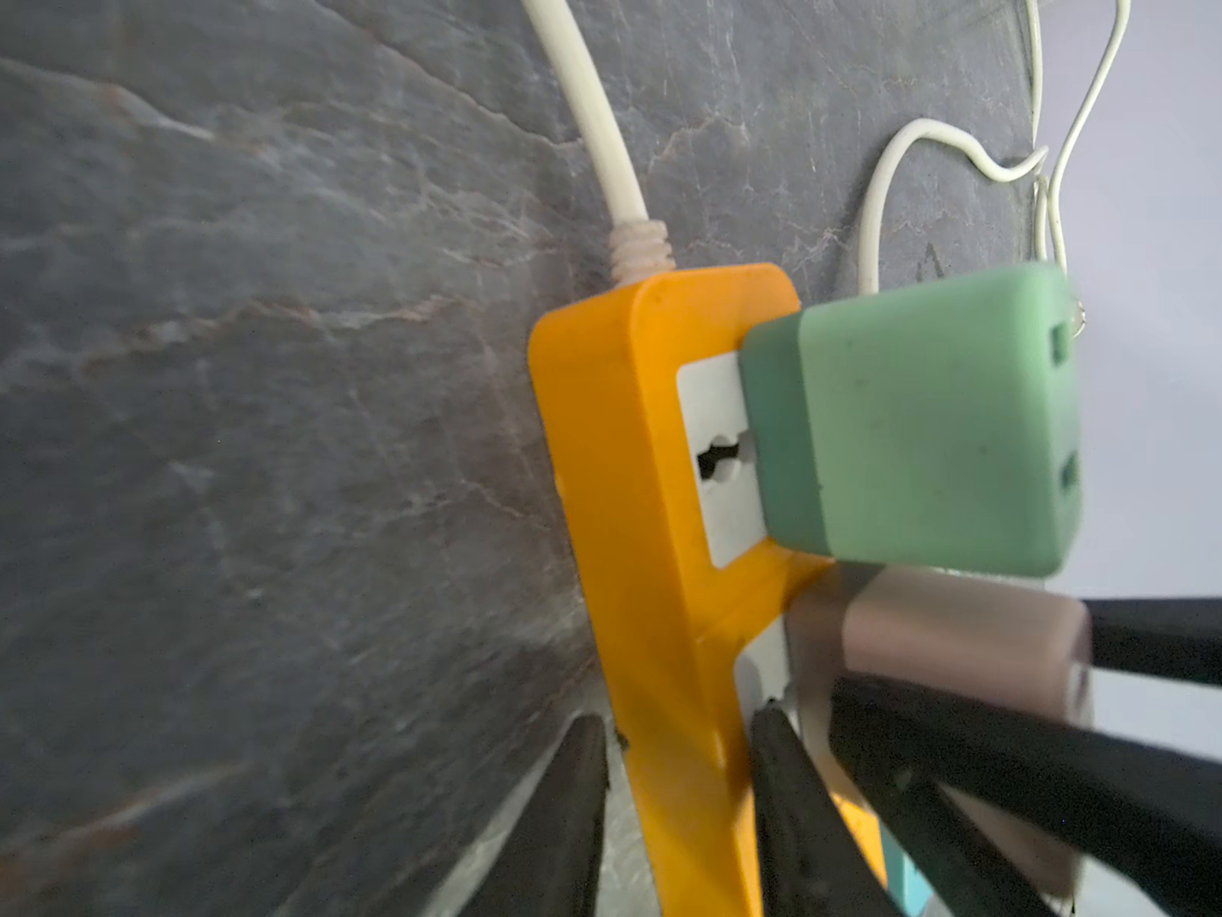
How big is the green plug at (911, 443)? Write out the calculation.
Physical size ≈ 3.9 cm
Edges: (906, 288), (915, 563)
Size in pixels = √((915 − 906)² + (563 − 288)²) = 275 px
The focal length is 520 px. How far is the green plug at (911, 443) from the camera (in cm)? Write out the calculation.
Distance from the camera = focal length × physical size / size in pixels = 520 × 3.9 / 275 = 7.4 cm
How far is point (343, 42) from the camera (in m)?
0.08
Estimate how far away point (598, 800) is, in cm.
8.4
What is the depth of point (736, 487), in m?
0.09
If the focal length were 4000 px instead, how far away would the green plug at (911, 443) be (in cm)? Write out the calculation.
Distance from the camera = focal length × physical size / size in pixels = 4000 × 3.9 / 275 = 56.7 cm
